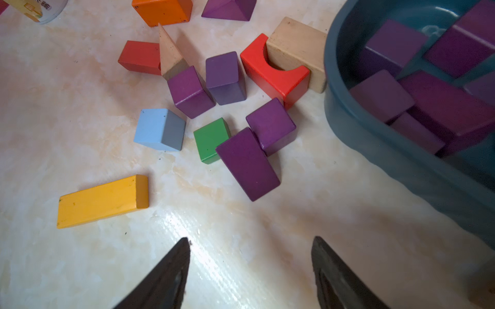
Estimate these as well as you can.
1. Across, is the long purple brick at (x=241, y=153) bigger than 1.7 centimetres? Write 1 for yes and 0 for no.
1
2. The long purple brick at (x=241, y=153): how long, in centimeters?
5.2 centimetres.
3. Estimate how far from the lens the long purple brick at (x=241, y=153) is. (in centimeters)
13.0 centimetres.
